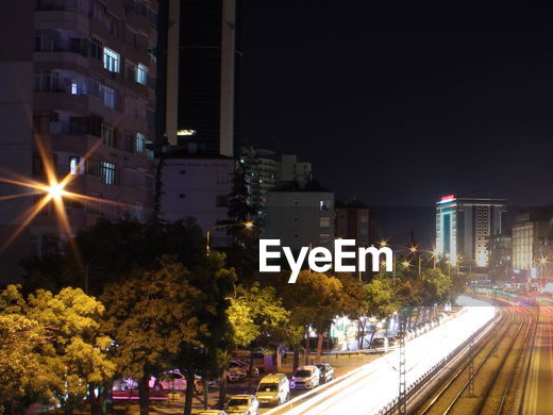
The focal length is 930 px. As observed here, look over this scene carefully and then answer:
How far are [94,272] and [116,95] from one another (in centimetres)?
2149

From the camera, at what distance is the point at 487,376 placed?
223 ft

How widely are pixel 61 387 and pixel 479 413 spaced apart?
27529 mm

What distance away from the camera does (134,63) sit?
6179 centimetres

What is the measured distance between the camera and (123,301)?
3892cm

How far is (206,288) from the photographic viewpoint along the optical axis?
4191 cm

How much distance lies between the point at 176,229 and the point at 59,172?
43.9 feet

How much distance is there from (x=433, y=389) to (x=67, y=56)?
30.2m

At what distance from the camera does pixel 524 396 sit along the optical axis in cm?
5549

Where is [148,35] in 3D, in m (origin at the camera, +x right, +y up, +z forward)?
(-8.18, 11.23, 64.06)

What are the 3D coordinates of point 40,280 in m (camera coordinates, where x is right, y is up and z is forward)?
(-9.36, -3.00, 39.58)

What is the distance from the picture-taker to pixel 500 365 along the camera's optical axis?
7520 centimetres

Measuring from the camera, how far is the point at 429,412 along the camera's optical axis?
51.1 meters

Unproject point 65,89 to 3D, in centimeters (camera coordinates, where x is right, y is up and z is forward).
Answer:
(-1143, 643, 5451)

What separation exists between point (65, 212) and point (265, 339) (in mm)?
15754

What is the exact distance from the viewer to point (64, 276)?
39.9 m

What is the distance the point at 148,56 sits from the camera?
210 ft

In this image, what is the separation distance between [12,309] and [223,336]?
13.7m
